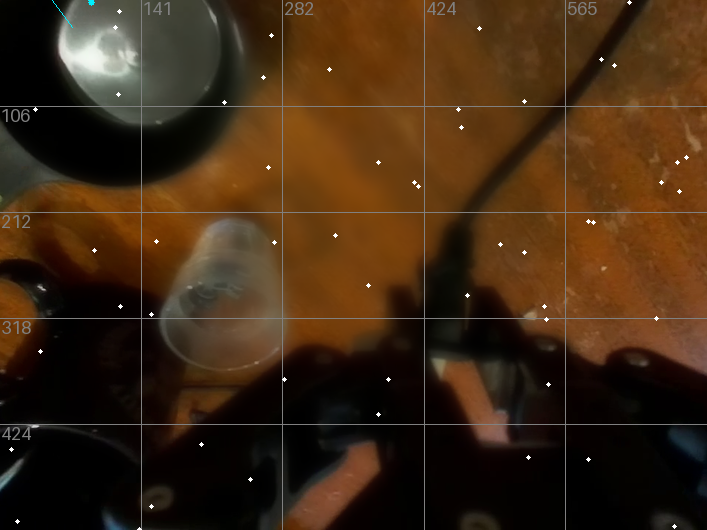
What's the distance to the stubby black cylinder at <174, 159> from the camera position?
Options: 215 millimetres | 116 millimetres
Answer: 215 millimetres
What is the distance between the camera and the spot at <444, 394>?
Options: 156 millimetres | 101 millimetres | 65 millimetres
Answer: 101 millimetres
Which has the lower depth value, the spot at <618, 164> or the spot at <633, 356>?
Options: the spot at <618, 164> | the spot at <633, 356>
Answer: the spot at <633, 356>
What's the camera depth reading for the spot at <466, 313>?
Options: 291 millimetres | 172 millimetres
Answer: 172 millimetres
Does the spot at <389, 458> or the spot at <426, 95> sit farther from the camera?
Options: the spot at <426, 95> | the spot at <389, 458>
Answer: the spot at <426, 95>
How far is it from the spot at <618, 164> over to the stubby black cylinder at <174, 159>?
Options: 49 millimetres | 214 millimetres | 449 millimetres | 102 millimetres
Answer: 214 millimetres
